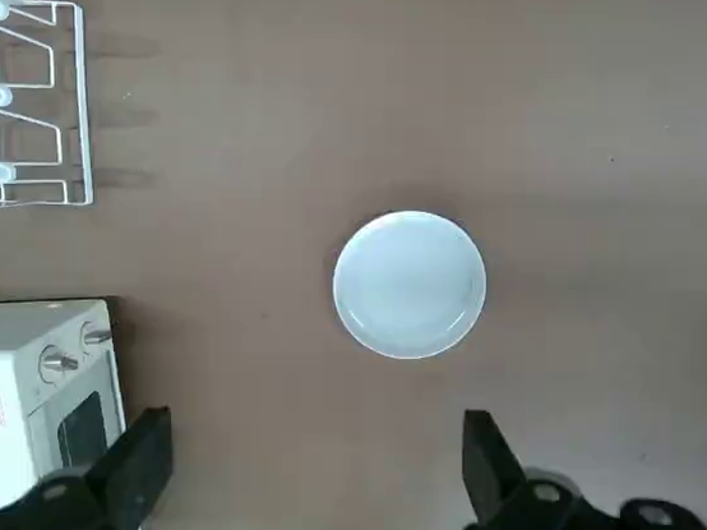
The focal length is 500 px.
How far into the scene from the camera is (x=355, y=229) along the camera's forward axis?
2.000 feet

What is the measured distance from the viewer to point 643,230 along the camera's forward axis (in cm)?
60.8

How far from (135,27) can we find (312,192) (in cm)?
27.8

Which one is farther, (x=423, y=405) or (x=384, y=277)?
(x=423, y=405)

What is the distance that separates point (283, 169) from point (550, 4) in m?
0.36

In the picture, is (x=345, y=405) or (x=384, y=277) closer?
(x=384, y=277)

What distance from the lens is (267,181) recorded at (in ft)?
1.96

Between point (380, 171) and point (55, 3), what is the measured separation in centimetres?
42.3

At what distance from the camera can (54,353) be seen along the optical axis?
1.596 ft

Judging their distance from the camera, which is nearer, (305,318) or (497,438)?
(497,438)

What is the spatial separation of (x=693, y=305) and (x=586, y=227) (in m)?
0.17

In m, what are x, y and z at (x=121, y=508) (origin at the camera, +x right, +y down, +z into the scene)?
(-0.053, 0.055, 0.112)

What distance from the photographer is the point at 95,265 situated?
62.0cm

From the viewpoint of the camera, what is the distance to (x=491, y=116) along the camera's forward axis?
581 mm

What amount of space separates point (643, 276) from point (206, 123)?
570 mm

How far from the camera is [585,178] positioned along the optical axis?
0.59 metres

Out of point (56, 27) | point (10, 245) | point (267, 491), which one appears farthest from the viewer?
point (267, 491)

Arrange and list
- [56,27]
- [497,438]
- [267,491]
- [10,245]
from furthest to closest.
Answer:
1. [267,491]
2. [10,245]
3. [56,27]
4. [497,438]

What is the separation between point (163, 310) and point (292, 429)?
0.23 meters

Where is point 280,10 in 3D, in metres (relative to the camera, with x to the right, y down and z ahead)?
(-0.084, -0.291, 0.558)

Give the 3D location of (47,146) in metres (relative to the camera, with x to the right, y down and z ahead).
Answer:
(-0.371, -0.144, 0.589)

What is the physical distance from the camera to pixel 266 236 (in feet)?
2.01

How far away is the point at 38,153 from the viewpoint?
591 millimetres
